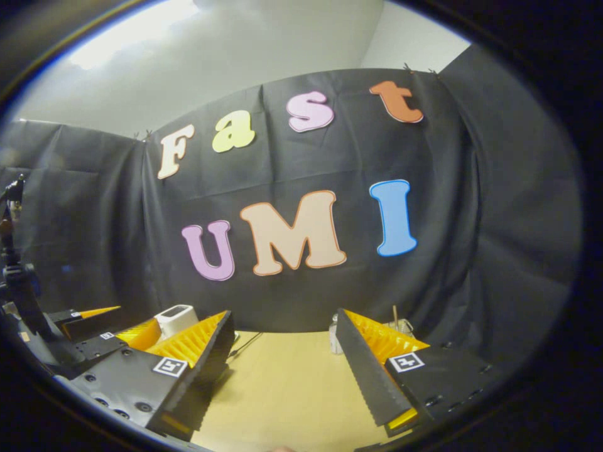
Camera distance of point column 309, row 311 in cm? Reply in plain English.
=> Point column 309, row 311 sits 76.2 centimeters from the camera.
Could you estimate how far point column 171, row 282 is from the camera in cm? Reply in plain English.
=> Seen from the camera, point column 171, row 282 lies at a depth of 83.8 centimeters.
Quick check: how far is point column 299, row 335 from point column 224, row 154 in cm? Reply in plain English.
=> The Euclidean distance from point column 299, row 335 to point column 224, row 154 measures 101.0 centimeters.
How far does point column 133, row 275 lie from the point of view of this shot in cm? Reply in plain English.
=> Point column 133, row 275 sits 85.9 centimeters from the camera.
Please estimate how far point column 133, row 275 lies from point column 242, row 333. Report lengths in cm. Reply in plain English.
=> Measured point to point, point column 133, row 275 and point column 242, row 333 are 77.3 centimeters apart.
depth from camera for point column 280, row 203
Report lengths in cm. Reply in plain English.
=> The distance between the lens and point column 280, row 203 is 79.9 centimeters.
